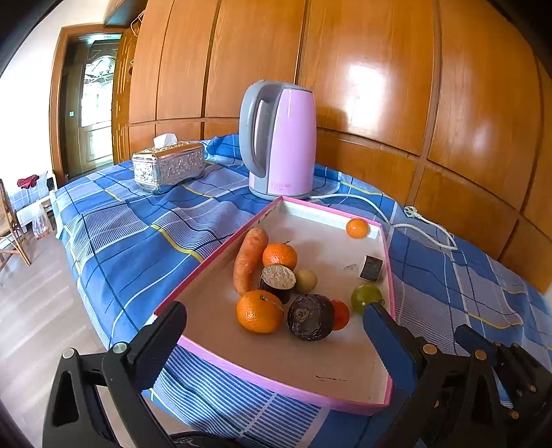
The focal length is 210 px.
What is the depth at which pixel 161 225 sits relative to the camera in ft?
0.958

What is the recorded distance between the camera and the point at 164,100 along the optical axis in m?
0.747

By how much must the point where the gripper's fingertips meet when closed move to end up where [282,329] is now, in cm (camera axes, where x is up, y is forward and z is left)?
(-4.5, 4.7, -0.8)

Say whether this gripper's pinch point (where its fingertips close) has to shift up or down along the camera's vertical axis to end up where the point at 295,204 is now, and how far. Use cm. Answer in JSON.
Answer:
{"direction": "up", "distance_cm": 9.7}

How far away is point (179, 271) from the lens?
0.711 feet

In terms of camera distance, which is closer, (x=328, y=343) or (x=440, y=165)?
(x=328, y=343)

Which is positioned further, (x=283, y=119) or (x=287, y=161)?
(x=287, y=161)

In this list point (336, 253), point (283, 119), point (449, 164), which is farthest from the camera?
point (449, 164)

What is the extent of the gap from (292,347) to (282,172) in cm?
32.3

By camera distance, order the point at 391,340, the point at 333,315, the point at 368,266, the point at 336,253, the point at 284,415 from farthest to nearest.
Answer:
the point at 336,253
the point at 368,266
the point at 333,315
the point at 284,415
the point at 391,340

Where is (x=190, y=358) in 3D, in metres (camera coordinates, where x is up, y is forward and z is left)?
(-0.098, 0.145, 0.069)

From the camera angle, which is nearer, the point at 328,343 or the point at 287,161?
the point at 328,343

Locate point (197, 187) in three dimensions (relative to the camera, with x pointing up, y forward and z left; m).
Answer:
(0.126, 0.473, 0.184)

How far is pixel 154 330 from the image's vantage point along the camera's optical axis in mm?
74

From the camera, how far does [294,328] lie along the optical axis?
0.537ft

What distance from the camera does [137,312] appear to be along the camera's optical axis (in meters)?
0.170

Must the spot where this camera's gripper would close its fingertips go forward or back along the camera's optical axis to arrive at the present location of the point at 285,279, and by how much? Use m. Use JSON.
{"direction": "forward", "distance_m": 0.068}

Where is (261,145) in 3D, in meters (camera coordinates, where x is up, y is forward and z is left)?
(0.178, 0.370, 0.023)

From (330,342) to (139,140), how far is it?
133.9 cm

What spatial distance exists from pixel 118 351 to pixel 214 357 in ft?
0.249

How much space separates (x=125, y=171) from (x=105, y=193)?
0.187m

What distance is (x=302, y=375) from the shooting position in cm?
14.0

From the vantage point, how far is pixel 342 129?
497mm

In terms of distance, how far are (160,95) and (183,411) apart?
1.158m

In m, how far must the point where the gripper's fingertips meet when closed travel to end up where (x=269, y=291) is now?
0.061

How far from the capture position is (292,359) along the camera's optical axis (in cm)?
15.3

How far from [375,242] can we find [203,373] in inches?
11.95
